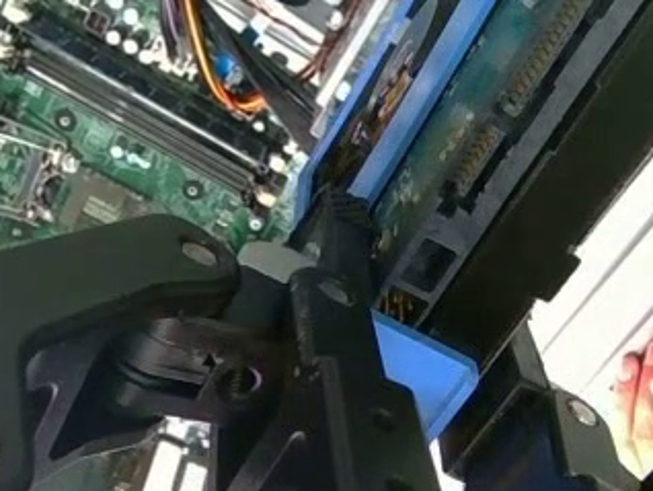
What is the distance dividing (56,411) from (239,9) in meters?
0.305

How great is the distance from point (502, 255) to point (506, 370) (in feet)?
0.073

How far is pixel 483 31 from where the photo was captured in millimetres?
136

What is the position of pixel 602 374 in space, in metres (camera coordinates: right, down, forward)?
(0.180, 0.084, 0.518)

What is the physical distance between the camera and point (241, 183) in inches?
17.49

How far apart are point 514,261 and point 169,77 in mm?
329

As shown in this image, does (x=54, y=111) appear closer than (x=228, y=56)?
No

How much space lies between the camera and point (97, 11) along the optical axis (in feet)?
1.358

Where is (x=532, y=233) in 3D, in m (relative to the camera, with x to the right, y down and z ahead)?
(0.030, -0.002, 0.118)

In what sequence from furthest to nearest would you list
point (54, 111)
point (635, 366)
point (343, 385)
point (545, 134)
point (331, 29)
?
point (635, 366) → point (54, 111) → point (331, 29) → point (545, 134) → point (343, 385)

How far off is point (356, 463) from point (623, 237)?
433 mm

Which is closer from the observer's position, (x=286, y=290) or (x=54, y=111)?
(x=286, y=290)

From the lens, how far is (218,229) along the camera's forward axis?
1.519 ft

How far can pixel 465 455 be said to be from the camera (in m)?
0.127

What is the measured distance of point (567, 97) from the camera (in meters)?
0.111

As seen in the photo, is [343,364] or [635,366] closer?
[343,364]

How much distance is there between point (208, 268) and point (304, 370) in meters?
0.021

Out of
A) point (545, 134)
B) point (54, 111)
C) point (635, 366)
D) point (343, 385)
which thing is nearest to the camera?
point (343, 385)

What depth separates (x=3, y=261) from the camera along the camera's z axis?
0.296 ft

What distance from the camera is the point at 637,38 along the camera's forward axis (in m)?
0.106

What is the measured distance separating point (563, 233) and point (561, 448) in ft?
0.102

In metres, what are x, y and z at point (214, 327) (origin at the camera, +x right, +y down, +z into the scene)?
(-0.014, 0.011, 0.106)

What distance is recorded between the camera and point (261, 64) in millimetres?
368
